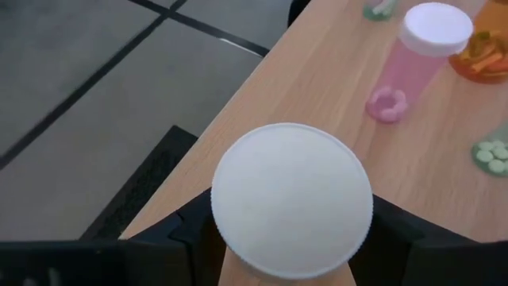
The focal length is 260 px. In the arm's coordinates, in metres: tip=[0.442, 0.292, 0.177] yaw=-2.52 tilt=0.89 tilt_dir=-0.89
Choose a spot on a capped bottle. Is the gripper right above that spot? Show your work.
Capped bottle: at (291, 199)
Where the gripper would land: (280, 190)
Offset right in the image ≈ 0.002 m
Offset up in the image ≈ -0.018 m
Image right, in the arm's axes = (cos(yaw), sin(yaw)) = (cos(-2.52), sin(-2.52)) = (-0.813, -0.582)
Image up, in the arm's axes = (-sin(yaw), cos(yaw)) = (0.582, -0.813)
Move = offset right * image right + offset up * image up = 0.002 * (-0.813, -0.582) + (-0.018) * (0.582, -0.813) = (-0.012, 0.013) m
New position = tip + move = (0.442, 0.292) + (-0.012, 0.013) = (0.430, 0.305) m
Distance to move = sqrt((-0.012)^2 + 0.013^2) = 0.018 m
Lined up (within 0.02 m)? 0.018 < 0.02, so yes
